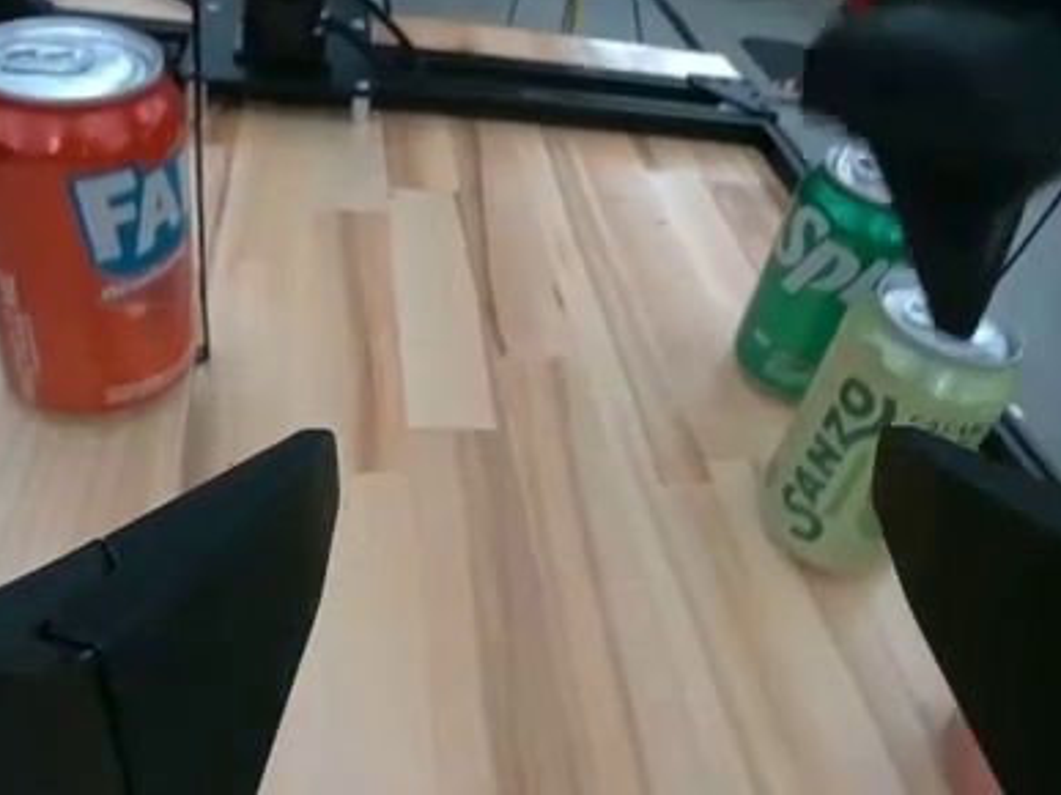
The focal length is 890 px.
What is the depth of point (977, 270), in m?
0.261
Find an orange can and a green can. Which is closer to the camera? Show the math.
Orange can: at (67, 108), depth: about 24.1 cm
Green can: at (843, 237), depth: about 40.0 cm
Depths: 24.1 < 40.0
Answer: orange can
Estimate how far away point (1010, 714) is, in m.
0.082
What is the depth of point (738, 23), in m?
3.493
